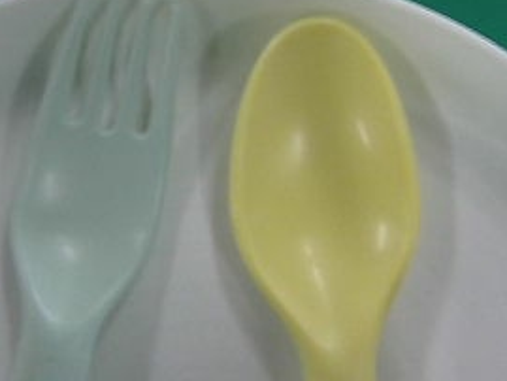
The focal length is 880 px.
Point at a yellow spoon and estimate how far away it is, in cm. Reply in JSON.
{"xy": [327, 197], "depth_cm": 15.4}
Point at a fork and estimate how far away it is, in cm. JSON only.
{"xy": [91, 183], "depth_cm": 15.5}
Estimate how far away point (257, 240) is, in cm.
15.3
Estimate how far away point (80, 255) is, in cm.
15.3
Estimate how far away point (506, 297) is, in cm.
16.2
